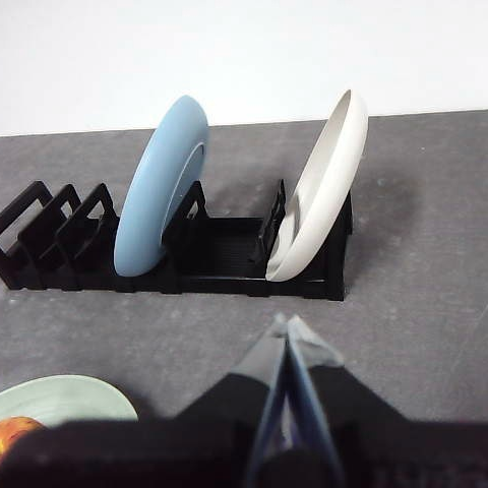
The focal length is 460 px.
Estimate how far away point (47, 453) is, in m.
0.052
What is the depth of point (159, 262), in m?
0.495
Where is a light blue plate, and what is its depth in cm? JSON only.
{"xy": [172, 160], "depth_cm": 40.4}
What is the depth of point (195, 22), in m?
0.732
